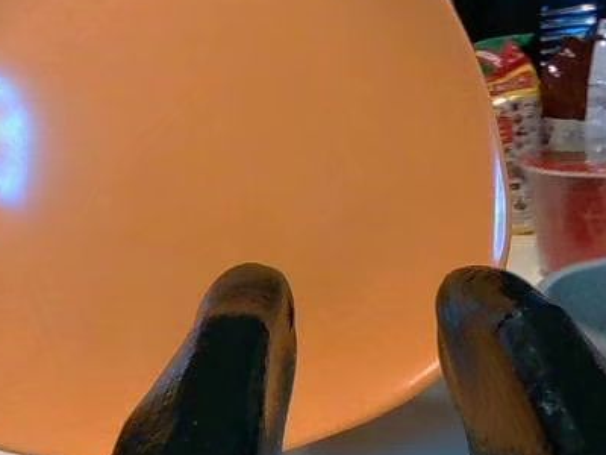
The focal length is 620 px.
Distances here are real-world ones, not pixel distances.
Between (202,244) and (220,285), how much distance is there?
0.143 m

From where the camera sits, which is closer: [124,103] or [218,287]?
[218,287]

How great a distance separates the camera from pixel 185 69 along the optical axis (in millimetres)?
234

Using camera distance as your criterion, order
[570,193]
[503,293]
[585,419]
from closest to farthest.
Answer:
1. [585,419]
2. [503,293]
3. [570,193]

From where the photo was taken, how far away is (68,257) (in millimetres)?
230

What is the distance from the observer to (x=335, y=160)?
22.8 cm

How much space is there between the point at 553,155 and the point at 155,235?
341mm

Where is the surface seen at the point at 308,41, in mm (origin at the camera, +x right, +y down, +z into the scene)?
(2, -70, 230)

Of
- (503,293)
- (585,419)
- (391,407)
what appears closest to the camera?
(585,419)

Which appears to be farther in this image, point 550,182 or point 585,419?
point 550,182

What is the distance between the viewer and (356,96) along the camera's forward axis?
0.227 m

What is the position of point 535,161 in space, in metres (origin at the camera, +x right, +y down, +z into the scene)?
(0.163, -0.046, 0.423)

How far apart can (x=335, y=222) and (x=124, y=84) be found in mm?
97

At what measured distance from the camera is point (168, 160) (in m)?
0.233

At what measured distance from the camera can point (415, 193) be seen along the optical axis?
221 millimetres

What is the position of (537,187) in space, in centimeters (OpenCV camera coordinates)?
(15.5, -2.7, 40.0)

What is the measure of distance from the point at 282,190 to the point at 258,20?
0.065m

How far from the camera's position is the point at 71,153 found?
0.235 m

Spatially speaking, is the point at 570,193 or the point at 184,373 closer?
the point at 184,373

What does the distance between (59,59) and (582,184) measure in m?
0.296

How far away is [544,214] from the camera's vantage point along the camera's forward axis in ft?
1.313

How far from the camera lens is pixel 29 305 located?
0.226 metres

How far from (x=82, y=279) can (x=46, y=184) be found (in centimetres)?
4.0
